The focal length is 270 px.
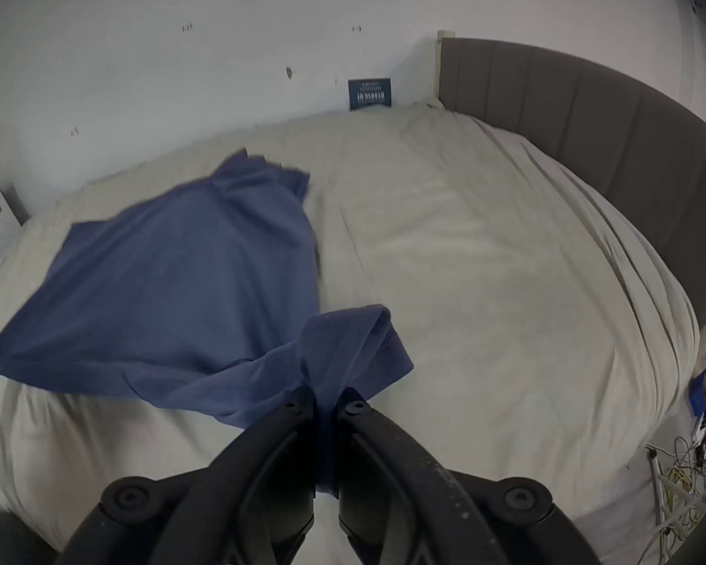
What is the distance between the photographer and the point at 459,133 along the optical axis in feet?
1.972

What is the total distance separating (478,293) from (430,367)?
0.109m

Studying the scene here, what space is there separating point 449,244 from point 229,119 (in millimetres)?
956

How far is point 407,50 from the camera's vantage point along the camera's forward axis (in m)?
0.770

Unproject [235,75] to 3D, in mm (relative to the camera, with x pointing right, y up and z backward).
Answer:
(-411, 751, -702)

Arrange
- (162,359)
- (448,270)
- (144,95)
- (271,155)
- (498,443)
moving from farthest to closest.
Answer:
1. (144,95)
2. (271,155)
3. (448,270)
4. (162,359)
5. (498,443)

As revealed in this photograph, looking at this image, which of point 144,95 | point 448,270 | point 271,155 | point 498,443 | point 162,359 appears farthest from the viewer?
point 144,95

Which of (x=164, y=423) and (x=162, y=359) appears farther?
(x=162, y=359)

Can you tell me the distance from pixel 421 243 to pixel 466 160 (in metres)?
0.293

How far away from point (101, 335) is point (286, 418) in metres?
0.326

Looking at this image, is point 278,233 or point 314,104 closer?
point 278,233

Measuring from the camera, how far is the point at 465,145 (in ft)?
1.772

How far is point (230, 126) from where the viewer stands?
32.83 inches

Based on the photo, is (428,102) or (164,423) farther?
(428,102)

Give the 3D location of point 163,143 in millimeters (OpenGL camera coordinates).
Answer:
(-746, 557, -776)

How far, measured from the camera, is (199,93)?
69.9 cm

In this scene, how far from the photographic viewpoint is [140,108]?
640 millimetres

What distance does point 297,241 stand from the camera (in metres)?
0.315

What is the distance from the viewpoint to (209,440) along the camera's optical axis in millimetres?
186

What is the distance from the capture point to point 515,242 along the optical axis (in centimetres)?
33.2

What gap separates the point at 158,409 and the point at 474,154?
0.694m

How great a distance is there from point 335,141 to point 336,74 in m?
0.488

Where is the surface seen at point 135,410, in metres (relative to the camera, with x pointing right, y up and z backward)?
(-0.219, -0.135, -0.189)
